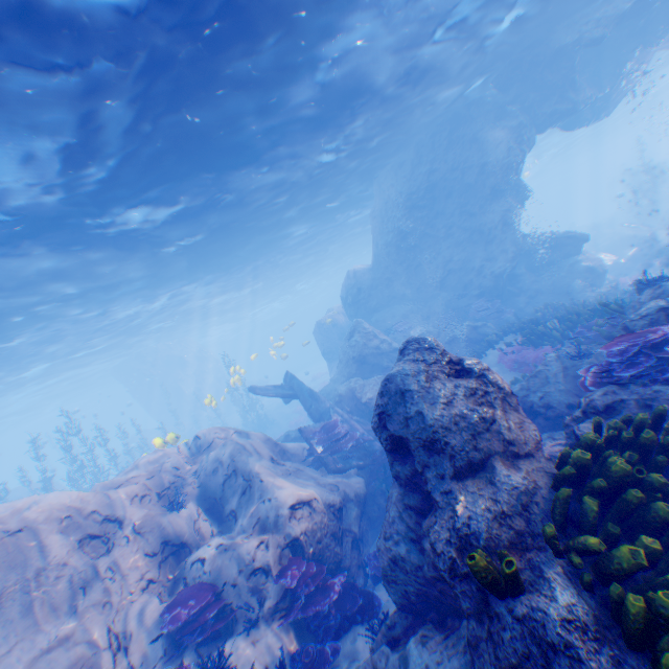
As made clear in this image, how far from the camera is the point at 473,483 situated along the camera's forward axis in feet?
13.7

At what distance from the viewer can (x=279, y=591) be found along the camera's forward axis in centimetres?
639

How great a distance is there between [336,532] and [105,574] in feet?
15.6

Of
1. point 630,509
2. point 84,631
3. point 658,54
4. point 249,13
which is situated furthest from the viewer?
point 658,54

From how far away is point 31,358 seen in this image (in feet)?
79.9

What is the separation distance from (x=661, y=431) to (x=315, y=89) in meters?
12.3

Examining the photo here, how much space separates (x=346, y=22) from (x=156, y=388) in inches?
1815

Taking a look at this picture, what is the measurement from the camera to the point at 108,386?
61062 millimetres

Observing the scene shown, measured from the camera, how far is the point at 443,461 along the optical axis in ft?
14.2

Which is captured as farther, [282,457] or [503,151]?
[503,151]

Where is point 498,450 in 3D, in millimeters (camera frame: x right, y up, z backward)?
(2145, -1515, -4387)

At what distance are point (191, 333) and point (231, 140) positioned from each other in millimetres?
40430

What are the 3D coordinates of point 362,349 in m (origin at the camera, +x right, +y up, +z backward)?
(1.52, -0.83, -18.38)

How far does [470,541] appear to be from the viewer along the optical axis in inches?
144

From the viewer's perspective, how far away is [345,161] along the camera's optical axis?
56.0 feet

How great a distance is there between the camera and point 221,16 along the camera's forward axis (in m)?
7.32

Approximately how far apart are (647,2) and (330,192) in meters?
15.0

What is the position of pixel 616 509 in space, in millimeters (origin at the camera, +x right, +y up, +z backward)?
(2961, -1840, -3516)

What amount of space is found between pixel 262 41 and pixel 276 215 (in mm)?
11551

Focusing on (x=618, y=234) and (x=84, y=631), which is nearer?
(x=84, y=631)

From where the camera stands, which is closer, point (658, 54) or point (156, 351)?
point (658, 54)

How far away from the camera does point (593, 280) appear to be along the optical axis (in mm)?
17828

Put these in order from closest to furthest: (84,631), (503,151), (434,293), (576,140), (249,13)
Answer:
(84,631)
(249,13)
(503,151)
(434,293)
(576,140)
